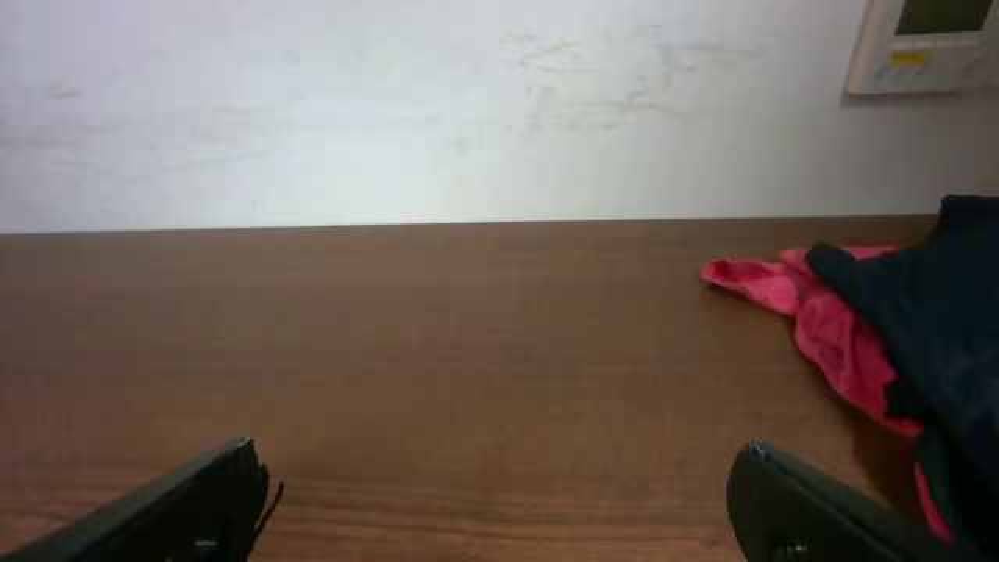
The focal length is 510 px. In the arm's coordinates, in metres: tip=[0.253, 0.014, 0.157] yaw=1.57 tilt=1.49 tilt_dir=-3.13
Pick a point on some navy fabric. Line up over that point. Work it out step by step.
Navy fabric: at (945, 305)
Spot straight below the gripper: below the image
Gap right in the image ≈ 0.281 m
Gap up in the image ≈ 0.211 m
Image right, in the arm's axes = (cos(yaw), sin(yaw)) = (cos(1.57), sin(1.57)) = (0.001, 1.000)
Image up, in the arm's axes = (-sin(yaw), cos(yaw)) = (-1.000, 0.001)
Move = gap right * image right + gap up * image up = 0.281 * (0.001, 1.000) + 0.211 * (-1.000, 0.001) = (-0.211, 0.281) m
Target = tip + move = (0.253, 0.014) + (-0.211, 0.281) = (0.042, 0.295) m
Distance to move = sqrt((-0.211)^2 + 0.281^2) = 0.351 m
Already lined up (within 0.02 m)? 0.351 >= 0.02, so no
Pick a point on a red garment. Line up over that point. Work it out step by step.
Red garment: at (812, 319)
Spot straight below the gripper: below the image
Gap right in the image ≈ 0.235 m
Gap up in the image ≈ 0.261 m
Image right, in the arm's axes = (cos(yaw), sin(yaw)) = (cos(1.57), sin(1.57)) = (0.001, 1.000)
Image up, in the arm's axes = (-sin(yaw), cos(yaw)) = (-1.000, 0.001)
Move = gap right * image right + gap up * image up = 0.235 * (0.001, 1.000) + 0.261 * (-1.000, 0.001) = (-0.261, 0.235) m
Target = tip + move = (0.253, 0.014) + (-0.261, 0.235) = (-0.008, 0.249) m
Distance to move = sqrt((-0.261)^2 + 0.235^2) = 0.351 m
Already lined up (within 0.02 m)? 0.351 >= 0.02, so no
